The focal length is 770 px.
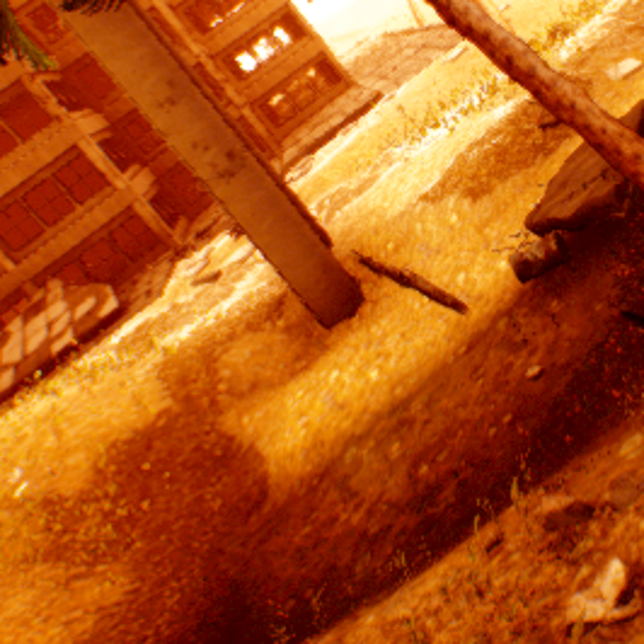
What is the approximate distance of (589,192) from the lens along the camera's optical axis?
493 inches

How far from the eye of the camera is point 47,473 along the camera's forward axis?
17517 mm

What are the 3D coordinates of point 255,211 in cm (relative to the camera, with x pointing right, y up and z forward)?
(-144, 262, 1807)

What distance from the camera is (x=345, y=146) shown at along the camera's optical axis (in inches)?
1105

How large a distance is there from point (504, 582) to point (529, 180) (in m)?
13.1

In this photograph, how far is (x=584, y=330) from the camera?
10763mm

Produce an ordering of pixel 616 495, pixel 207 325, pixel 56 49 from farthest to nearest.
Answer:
pixel 56 49, pixel 207 325, pixel 616 495

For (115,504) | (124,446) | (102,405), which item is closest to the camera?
(115,504)

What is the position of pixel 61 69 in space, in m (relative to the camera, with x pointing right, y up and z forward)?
(-10.89, 10.98, 33.88)

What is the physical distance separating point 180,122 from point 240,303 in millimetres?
6146

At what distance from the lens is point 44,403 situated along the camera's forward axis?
22108 millimetres

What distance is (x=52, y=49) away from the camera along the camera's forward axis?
34.0 meters

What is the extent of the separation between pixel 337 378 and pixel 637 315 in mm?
8053

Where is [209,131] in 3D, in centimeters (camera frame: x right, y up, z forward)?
(-244, 431, 1743)

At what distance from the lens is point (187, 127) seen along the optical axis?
56.9ft

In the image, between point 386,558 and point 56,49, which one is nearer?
point 386,558

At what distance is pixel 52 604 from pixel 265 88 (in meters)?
30.6

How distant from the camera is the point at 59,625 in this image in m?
13.0

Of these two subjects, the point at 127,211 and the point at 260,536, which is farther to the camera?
the point at 127,211

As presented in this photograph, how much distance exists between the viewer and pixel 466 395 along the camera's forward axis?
12249 mm

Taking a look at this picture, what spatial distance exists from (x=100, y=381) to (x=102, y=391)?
84 cm

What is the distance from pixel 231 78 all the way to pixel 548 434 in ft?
112

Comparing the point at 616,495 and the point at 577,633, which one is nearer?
the point at 577,633
